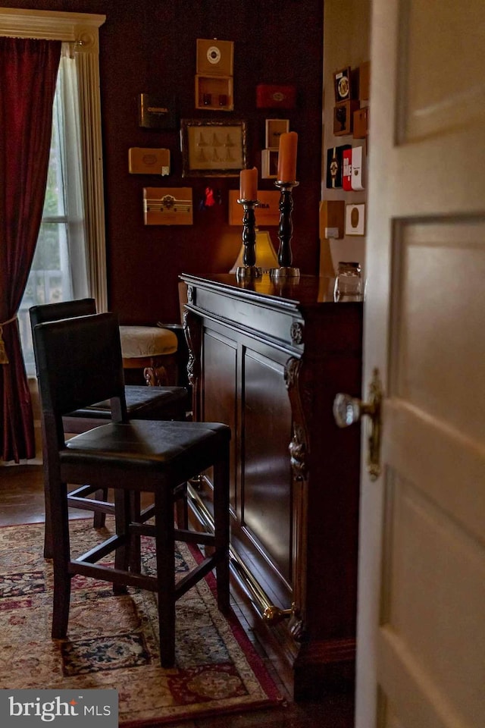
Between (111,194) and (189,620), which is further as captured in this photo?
(111,194)

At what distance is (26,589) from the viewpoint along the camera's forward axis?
103 inches

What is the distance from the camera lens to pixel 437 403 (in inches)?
37.2

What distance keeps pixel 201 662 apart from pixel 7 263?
9.10ft

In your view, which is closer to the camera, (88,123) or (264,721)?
(264,721)

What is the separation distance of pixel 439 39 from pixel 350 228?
3.59 m

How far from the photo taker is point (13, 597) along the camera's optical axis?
8.36ft

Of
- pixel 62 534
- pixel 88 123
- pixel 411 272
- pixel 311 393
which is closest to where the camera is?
pixel 411 272

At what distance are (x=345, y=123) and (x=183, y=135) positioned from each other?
3.17 feet

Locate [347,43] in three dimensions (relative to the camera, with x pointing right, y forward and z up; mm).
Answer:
(622, 4359, 1896)

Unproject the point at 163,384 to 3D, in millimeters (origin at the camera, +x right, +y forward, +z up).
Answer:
(-434, 4031, -114)

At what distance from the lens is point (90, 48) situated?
13.7ft

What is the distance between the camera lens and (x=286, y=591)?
2086 mm

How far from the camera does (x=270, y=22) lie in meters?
4.50

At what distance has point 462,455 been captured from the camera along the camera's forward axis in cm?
87

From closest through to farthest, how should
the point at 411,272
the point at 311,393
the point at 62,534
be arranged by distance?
the point at 411,272, the point at 311,393, the point at 62,534

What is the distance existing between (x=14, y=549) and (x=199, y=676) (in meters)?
1.23

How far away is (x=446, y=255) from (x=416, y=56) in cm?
28

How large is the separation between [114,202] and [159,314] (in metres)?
0.73

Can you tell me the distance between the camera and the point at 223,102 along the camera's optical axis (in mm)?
4473

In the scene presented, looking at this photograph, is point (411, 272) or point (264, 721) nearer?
point (411, 272)

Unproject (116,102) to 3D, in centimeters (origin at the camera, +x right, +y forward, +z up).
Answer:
(-74, 431, 153)

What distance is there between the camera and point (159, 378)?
3.98 metres
